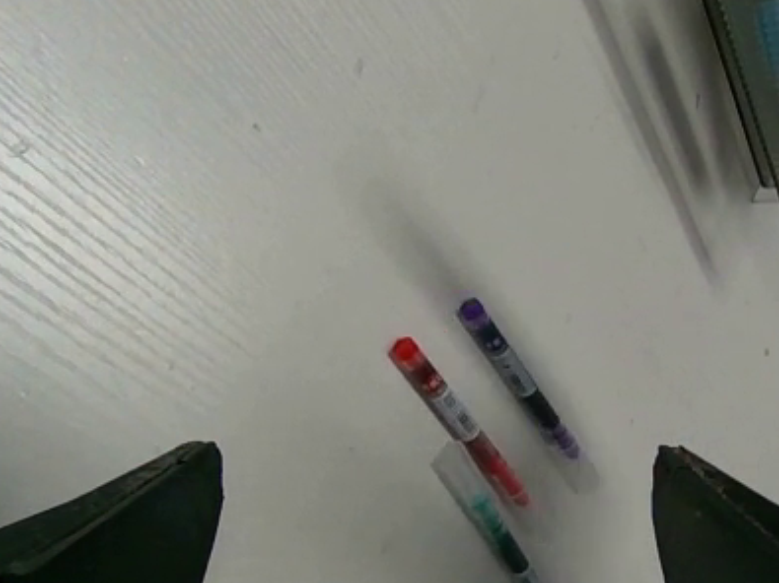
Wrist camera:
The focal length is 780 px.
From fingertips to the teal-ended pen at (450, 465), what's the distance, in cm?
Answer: 19.5
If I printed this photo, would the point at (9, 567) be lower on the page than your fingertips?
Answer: yes
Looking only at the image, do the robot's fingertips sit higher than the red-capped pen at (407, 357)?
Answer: no
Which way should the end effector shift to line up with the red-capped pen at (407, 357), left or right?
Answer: left
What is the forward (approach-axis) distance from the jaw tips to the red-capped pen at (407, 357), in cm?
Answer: 12.2
